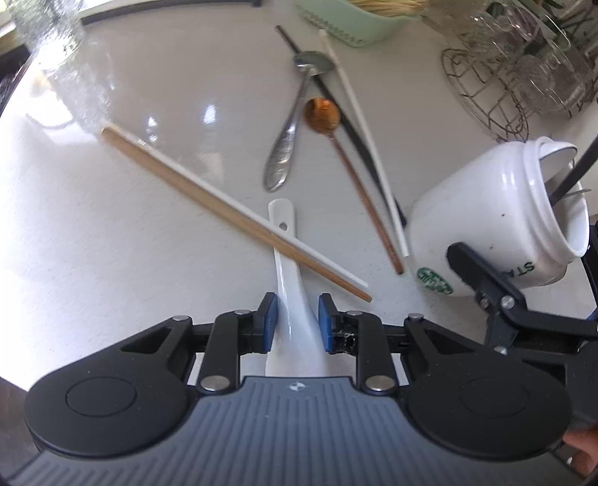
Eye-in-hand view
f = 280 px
### Judging by the image, how wide do you think the chopsticks is? Answer in a sentence.
The estimated width of the chopsticks is 16 mm.

### please estimate depth for the white spoon
Answer in a sentence.
The white spoon appears at a camera distance of 185 mm.

### distance camera the chopsticks
Answer in a sentence.
The distance from the camera to the chopsticks is 190 mm.

